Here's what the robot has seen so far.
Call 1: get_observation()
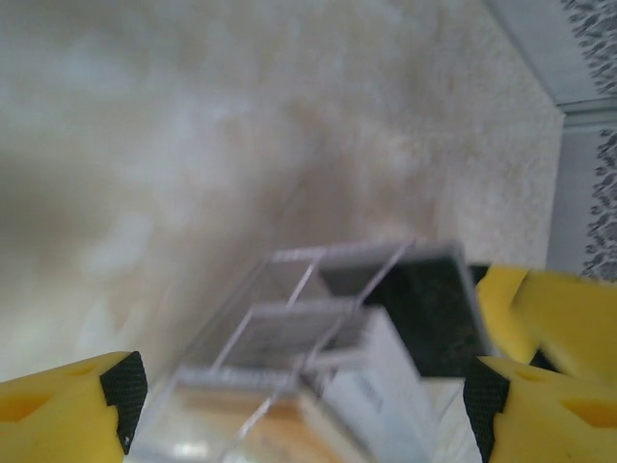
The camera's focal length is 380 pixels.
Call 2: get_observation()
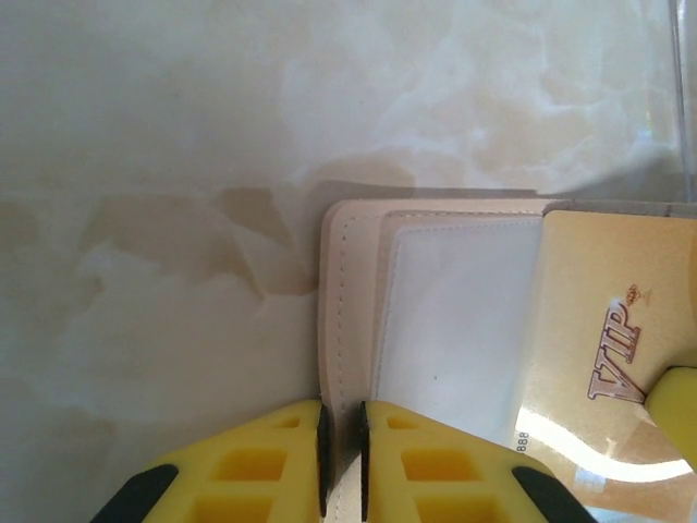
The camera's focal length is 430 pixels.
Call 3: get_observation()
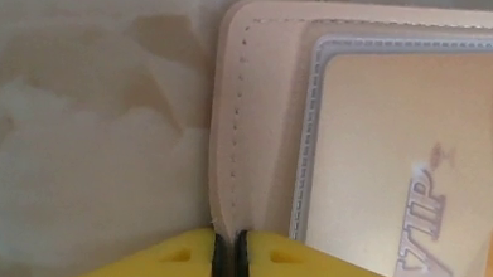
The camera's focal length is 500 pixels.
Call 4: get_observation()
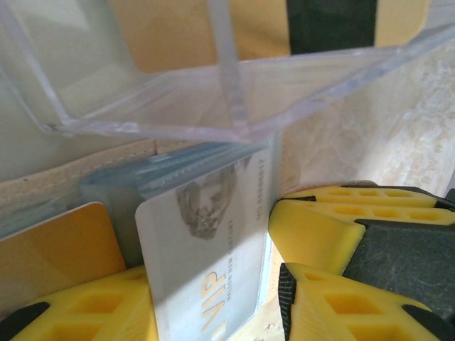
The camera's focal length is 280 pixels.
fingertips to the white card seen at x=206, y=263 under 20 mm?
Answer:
Yep.
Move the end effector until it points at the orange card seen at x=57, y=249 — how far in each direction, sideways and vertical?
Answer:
40 mm to the left / 27 mm up.
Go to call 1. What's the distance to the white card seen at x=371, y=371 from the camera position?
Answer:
126 mm.
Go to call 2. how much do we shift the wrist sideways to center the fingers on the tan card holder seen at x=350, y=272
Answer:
1 mm to the right.
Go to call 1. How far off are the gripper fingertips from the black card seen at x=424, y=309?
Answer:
73 mm.
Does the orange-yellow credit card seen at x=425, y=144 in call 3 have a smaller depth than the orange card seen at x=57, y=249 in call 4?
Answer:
Nope.
